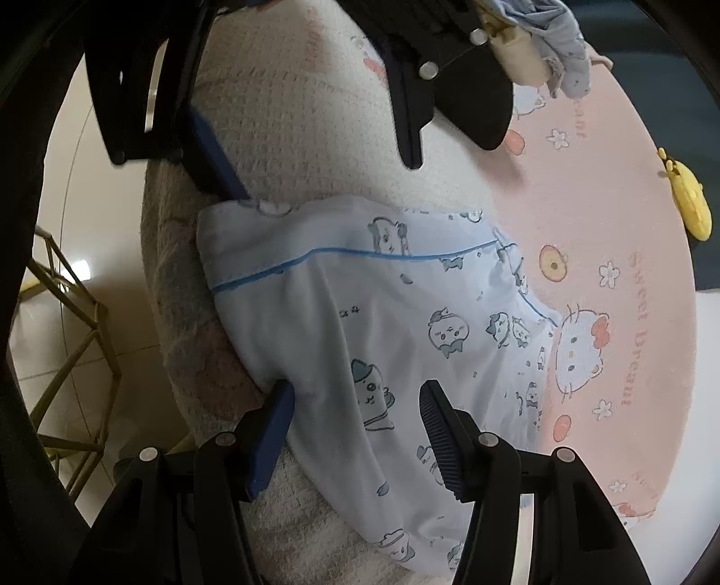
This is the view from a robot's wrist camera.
1. What is the true 3D distance from the point at [520, 414] to the point at [145, 251]? In mm, please. Roughly is fine.
389 millimetres
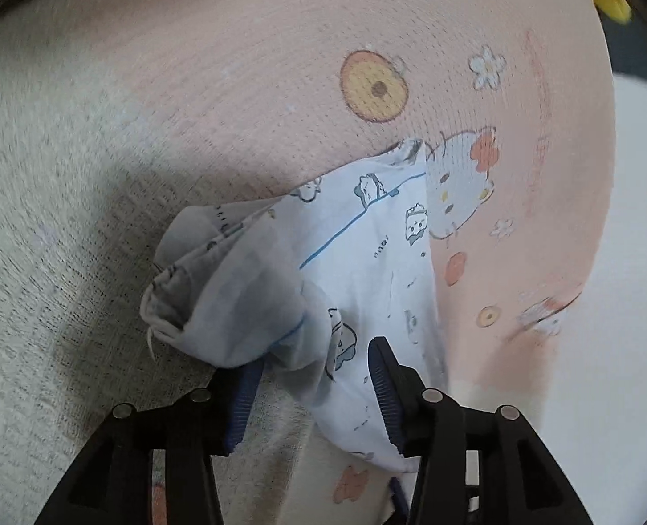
2. What is the true 3D distance from the point at [212, 254] to the point at [120, 379]? In mm, please. Roughly is fine.
58 millimetres
